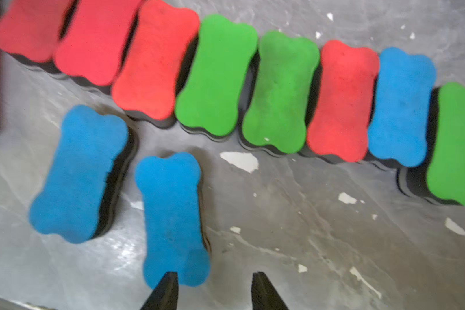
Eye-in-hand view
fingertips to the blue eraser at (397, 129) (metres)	0.141
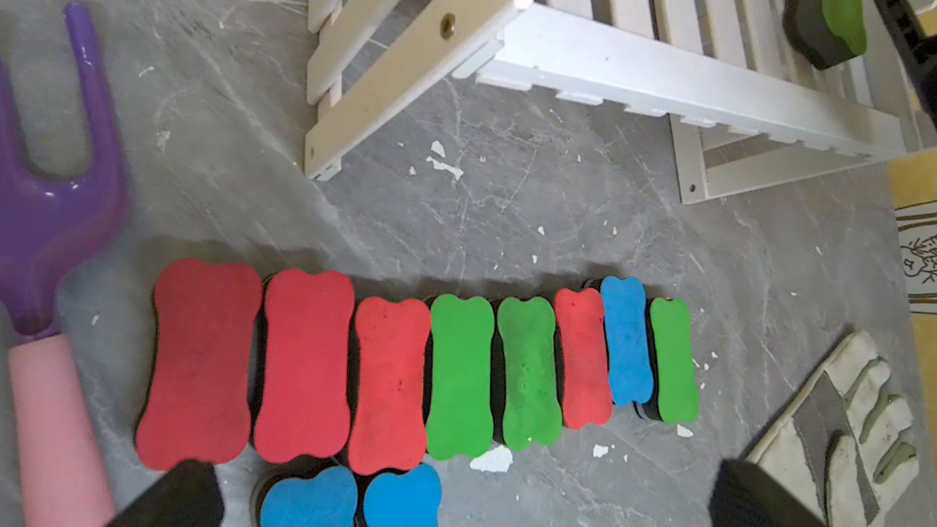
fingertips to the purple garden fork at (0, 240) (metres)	0.188
